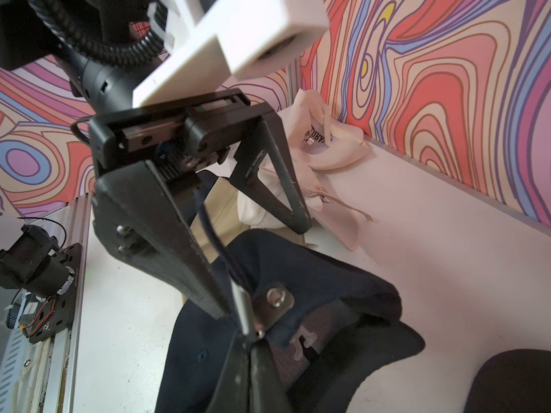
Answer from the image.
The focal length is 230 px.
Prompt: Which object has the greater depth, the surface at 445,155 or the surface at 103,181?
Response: surface at 445,155

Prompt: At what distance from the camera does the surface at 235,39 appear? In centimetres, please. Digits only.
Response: 7.8

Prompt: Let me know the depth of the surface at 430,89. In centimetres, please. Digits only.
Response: 47.8

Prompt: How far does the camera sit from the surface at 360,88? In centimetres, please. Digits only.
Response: 61.0

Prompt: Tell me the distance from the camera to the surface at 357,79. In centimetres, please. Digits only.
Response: 60.5

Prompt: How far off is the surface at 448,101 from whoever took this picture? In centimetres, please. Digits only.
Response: 46.2

